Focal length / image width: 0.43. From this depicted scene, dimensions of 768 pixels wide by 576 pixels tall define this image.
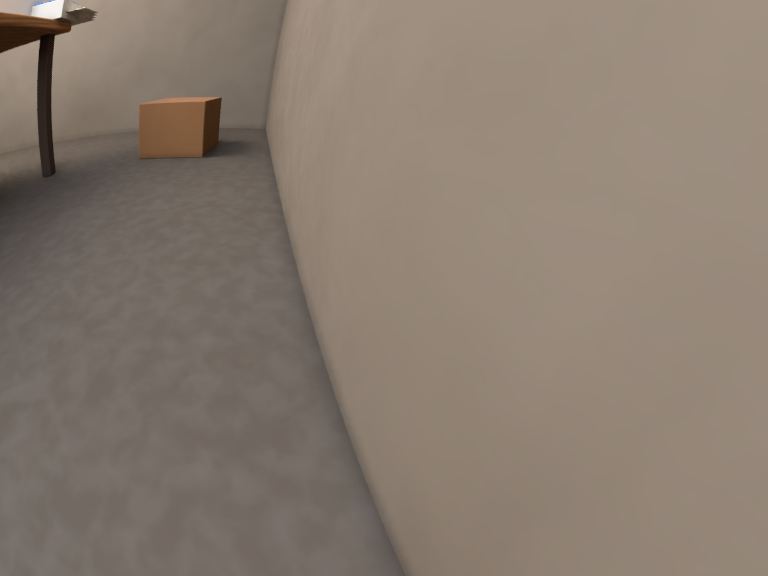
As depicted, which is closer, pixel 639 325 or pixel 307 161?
pixel 639 325

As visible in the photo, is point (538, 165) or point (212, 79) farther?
point (212, 79)

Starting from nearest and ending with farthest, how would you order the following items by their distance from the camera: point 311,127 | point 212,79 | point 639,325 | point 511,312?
point 639,325 → point 511,312 → point 311,127 → point 212,79

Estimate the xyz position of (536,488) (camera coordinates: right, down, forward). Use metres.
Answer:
(0.072, 0.095, 0.124)

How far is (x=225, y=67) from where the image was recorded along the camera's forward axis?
6.037ft

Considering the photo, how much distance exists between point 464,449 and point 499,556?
2.92 inches

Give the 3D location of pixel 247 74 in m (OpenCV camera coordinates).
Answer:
(-1.012, -1.584, 1.938)

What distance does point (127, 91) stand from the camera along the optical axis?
160.7 centimetres

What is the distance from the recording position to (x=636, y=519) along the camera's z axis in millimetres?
74

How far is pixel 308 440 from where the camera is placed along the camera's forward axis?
0.379 meters

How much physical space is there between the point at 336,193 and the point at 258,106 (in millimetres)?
2311

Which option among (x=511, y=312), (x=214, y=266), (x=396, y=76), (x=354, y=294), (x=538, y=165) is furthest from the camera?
(x=214, y=266)

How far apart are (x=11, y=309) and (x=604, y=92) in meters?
0.889

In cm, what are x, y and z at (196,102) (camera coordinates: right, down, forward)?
(-85.4, -84.5, 116.4)

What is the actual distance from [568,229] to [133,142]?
233.4cm

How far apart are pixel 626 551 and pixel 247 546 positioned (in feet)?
1.104

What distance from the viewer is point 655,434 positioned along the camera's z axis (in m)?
0.076

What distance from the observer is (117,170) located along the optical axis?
1.053 meters

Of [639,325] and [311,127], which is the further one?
[311,127]

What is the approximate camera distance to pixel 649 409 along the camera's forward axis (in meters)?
0.080

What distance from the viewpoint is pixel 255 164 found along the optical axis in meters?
1.340

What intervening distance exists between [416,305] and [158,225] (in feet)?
2.727

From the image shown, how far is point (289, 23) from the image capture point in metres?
1.228
